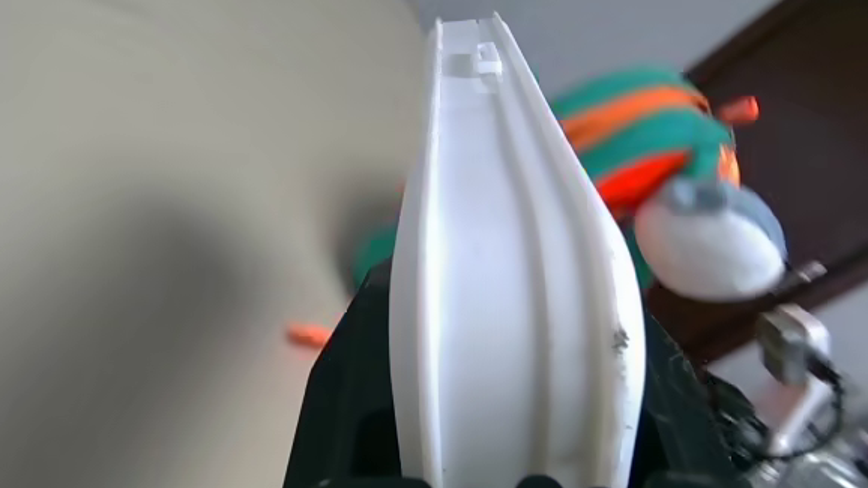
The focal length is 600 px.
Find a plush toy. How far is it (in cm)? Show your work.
Pixel: (658, 156)
Endpoints: (635, 70), (749, 296)
Span in pixels = sqrt((749 - 635)^2 + (296 - 70)^2) = 253 px
Physical span: about 15.4 cm
Depth = focal length * physical span / span in pixels = 600 * 15.4 / 253 = 36.5 cm
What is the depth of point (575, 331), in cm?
7.7
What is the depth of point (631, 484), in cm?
7.6
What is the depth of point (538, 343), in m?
0.077
